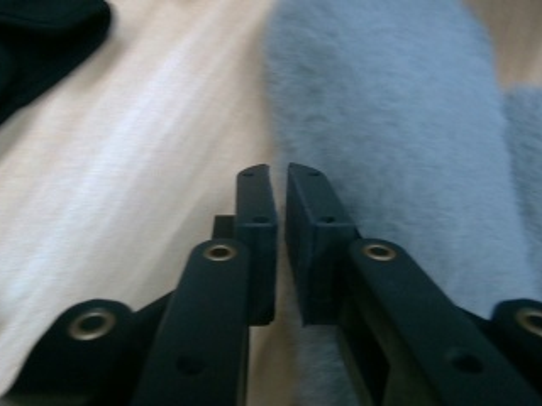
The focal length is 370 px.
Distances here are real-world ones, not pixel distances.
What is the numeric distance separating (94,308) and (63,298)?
0.176ft

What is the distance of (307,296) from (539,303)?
0.04 metres

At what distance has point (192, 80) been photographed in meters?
0.14

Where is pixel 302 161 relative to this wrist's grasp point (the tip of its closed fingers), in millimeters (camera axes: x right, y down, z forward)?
(6, -15, 6)

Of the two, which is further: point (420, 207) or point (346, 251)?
point (420, 207)

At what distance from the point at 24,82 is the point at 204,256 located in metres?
0.10

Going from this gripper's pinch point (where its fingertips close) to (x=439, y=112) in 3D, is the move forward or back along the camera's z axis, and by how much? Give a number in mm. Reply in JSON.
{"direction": "forward", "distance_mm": 19}

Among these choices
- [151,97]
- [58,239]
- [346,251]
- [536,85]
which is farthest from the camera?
[536,85]

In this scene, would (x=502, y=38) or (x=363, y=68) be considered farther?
(x=502, y=38)

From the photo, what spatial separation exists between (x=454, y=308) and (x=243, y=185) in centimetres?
5.6

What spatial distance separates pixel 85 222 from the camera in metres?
0.11

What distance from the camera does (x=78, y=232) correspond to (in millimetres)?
111

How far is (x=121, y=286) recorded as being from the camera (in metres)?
0.11

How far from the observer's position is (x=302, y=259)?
8.7 centimetres

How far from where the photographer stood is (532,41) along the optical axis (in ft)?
0.57

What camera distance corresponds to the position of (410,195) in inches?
4.48

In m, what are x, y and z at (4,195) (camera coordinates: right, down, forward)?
(-0.084, -0.002, 0.110)

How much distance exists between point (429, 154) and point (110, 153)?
0.10 meters

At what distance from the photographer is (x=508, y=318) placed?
0.205 ft

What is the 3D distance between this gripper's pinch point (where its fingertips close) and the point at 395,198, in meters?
0.03

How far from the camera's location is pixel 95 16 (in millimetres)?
122

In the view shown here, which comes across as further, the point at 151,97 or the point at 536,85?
the point at 536,85

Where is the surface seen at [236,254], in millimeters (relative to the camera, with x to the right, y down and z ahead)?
(-7, 10, 74)

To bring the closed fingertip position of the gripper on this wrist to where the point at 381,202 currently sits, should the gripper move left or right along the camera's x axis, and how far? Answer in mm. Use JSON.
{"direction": "right", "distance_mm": 29}

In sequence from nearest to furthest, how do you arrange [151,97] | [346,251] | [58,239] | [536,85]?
[346,251] → [58,239] → [151,97] → [536,85]

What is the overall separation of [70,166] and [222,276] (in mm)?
79

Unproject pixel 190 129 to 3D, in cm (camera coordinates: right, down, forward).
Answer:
(-2.8, -2.6, 12.8)
